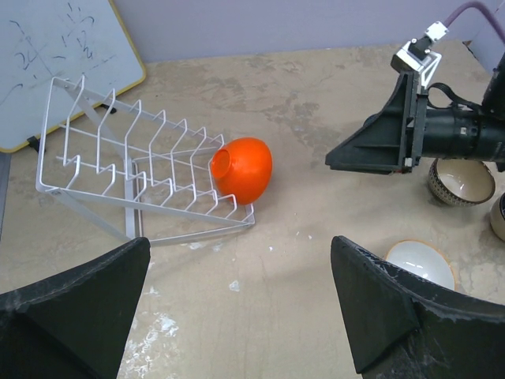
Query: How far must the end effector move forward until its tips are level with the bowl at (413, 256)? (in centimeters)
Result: Roughly 17.1 centimeters.
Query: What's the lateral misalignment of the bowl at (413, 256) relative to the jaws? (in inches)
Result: 10.3 inches right, approximately.
